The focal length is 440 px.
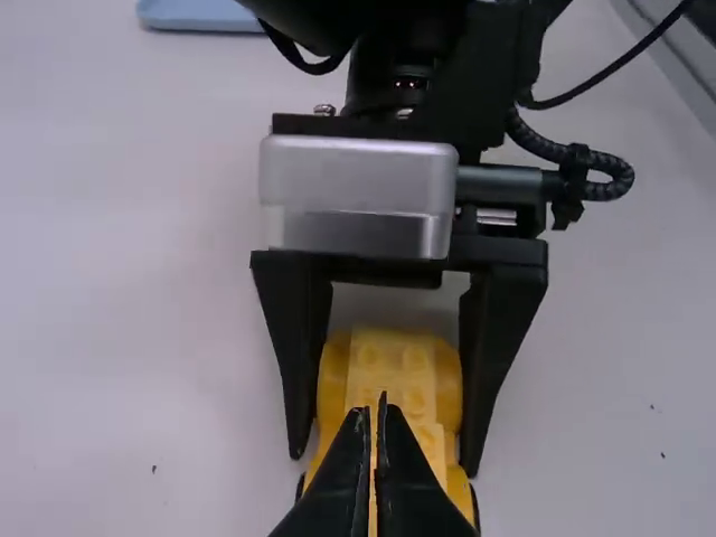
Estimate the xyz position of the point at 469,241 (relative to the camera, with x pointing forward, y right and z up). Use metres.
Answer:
(0.141, 0.033, 0.010)

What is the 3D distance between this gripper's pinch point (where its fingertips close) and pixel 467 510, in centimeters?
6.7

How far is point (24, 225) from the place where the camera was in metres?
0.26

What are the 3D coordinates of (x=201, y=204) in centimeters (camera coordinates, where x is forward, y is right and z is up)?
(27.0, -10.3, 4.3)

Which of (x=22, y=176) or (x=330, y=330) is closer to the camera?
(x=330, y=330)

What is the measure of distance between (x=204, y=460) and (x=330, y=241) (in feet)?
0.40

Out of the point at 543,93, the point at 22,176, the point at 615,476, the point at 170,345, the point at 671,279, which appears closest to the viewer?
the point at 615,476

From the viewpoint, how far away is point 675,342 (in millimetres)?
208

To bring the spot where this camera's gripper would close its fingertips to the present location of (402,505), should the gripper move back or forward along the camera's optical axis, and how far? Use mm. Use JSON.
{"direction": "back", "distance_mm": 38}

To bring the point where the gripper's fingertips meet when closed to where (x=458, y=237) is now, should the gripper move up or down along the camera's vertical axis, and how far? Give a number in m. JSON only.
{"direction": "up", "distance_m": 0.046}

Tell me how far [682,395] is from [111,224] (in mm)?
313

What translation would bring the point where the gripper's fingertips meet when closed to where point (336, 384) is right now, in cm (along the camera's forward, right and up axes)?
(6.6, -1.2, -0.7)

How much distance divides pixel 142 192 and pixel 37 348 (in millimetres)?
112

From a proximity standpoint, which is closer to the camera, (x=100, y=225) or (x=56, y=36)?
(x=100, y=225)

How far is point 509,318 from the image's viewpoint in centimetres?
14.1

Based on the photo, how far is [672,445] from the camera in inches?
7.02

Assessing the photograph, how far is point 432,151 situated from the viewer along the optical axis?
0.10 metres

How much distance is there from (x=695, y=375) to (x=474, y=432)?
122mm

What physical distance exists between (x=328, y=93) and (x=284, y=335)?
0.26 m

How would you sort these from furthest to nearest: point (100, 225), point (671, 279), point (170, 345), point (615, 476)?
point (100, 225) → point (671, 279) → point (170, 345) → point (615, 476)

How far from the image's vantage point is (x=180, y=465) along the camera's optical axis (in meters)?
0.17

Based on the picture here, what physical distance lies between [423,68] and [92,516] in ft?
0.67

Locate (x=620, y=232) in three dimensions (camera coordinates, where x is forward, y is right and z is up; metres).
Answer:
(0.253, 0.147, 0.024)

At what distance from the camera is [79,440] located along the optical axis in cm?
18.2

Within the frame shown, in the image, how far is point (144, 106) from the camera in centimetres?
34.0

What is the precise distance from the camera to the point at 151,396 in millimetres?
194

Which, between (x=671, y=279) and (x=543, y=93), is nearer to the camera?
(x=671, y=279)
